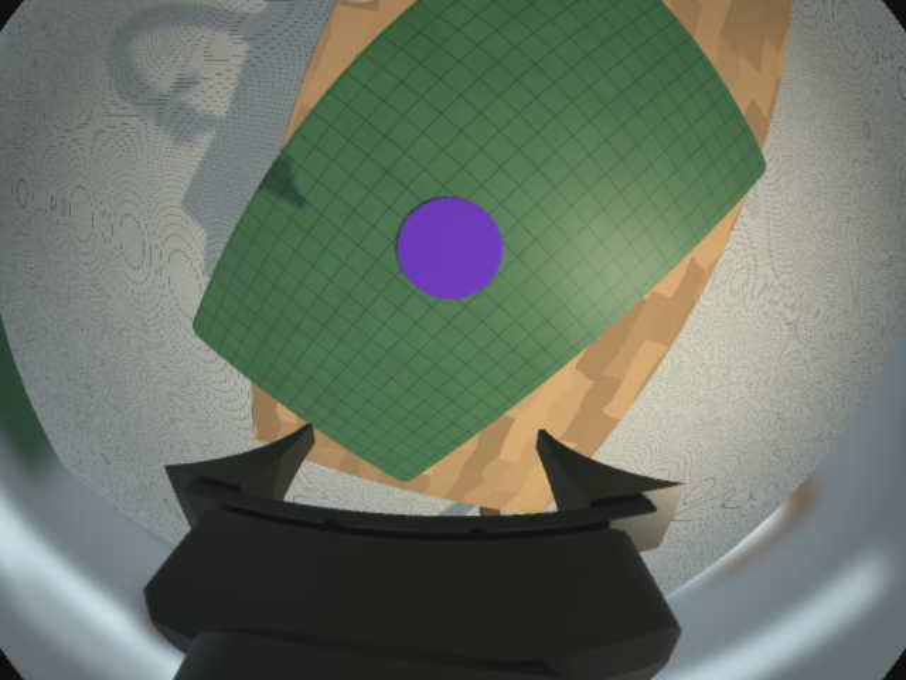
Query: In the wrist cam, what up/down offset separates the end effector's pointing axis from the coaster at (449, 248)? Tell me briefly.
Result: That's 81 millimetres up, gripper frame.
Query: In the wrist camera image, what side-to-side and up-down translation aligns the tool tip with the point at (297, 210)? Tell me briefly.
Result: Roughly 147 millimetres left and 128 millimetres up.
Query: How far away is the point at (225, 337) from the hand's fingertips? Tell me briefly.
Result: The point at (225, 337) is 384 millimetres away.
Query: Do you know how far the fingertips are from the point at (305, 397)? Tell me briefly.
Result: 347 millimetres away.
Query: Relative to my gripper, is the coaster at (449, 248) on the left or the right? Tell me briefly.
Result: Right!
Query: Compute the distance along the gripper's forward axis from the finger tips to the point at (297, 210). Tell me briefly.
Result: Roughly 215 millimetres ahead of the tips.
